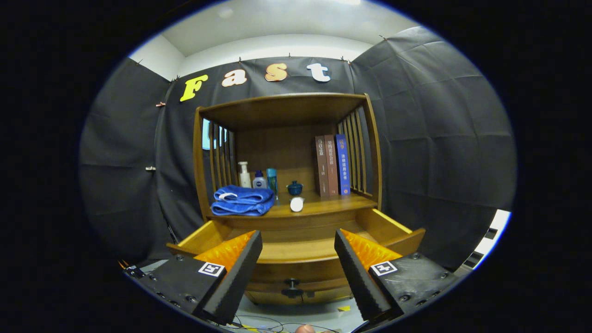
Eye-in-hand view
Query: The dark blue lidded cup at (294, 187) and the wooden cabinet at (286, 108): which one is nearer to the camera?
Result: wooden cabinet
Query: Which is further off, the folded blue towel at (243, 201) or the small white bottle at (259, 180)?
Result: small white bottle
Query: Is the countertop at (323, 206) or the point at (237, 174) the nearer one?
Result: countertop at (323, 206)
